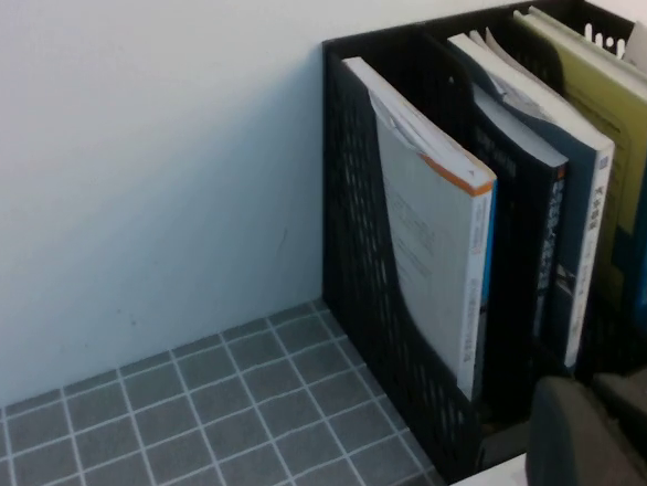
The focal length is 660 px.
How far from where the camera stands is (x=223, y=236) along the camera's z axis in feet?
2.024

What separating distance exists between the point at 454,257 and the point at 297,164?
23.0cm

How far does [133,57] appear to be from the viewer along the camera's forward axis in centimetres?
49.0

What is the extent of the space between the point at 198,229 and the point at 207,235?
0.040ft

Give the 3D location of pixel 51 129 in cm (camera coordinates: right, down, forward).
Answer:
(-19.8, -8.2, 49.1)

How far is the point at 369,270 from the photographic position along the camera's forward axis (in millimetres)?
578

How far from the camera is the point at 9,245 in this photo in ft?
1.718

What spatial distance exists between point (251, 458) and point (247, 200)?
0.226m

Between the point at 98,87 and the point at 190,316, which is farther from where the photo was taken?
the point at 190,316

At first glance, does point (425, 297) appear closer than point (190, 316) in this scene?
Yes

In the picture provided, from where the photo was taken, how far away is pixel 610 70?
49.7 centimetres

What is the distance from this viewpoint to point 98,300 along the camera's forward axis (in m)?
0.590

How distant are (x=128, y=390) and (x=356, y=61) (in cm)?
35.8

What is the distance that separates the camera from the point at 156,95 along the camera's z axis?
1.687ft

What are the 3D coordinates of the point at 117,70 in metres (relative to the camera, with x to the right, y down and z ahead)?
(-0.149, -0.125, 0.490)

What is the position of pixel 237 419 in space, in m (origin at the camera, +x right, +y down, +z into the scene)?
(-0.076, 0.157, 0.591)

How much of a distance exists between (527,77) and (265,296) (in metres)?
0.332

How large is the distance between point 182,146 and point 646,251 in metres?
0.371

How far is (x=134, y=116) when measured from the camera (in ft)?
1.688

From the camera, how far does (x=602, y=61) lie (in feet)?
1.669
